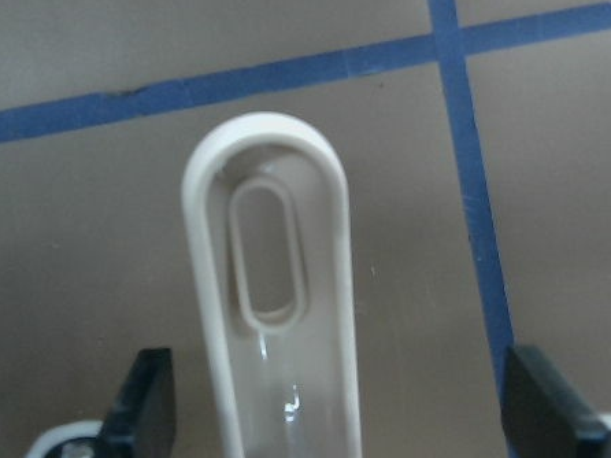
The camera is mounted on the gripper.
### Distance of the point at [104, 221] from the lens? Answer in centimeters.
Close to 20.8 centimeters.

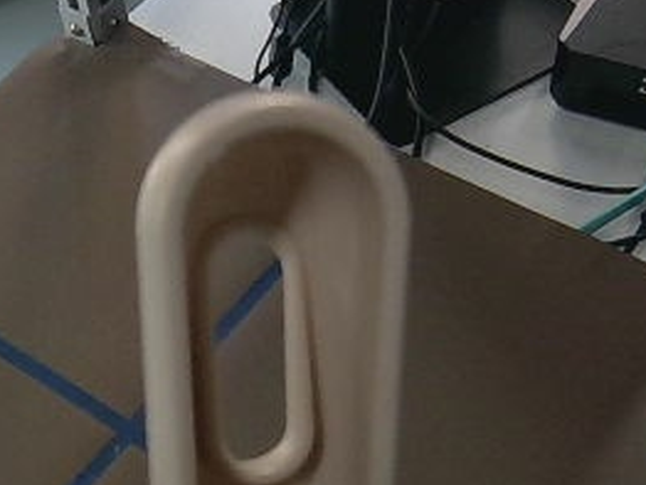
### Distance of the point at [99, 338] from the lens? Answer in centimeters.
Close to 60.8 centimeters.

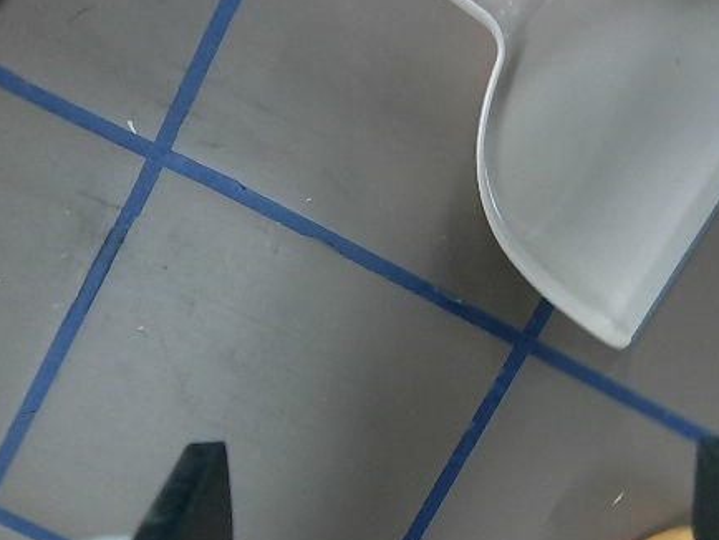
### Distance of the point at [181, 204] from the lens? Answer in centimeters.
Close to 44.5 centimeters.

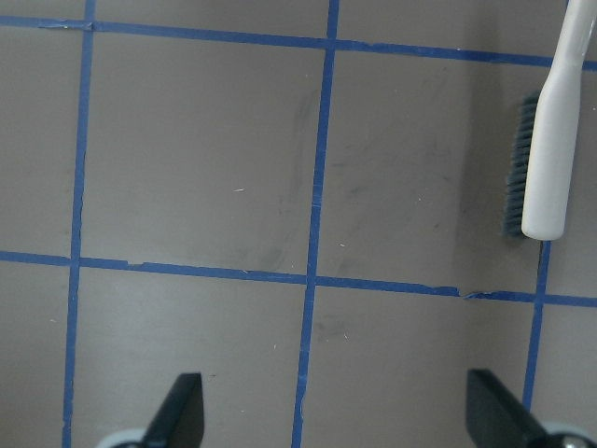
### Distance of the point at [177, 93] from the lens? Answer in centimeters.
Close to 43.4 centimeters.

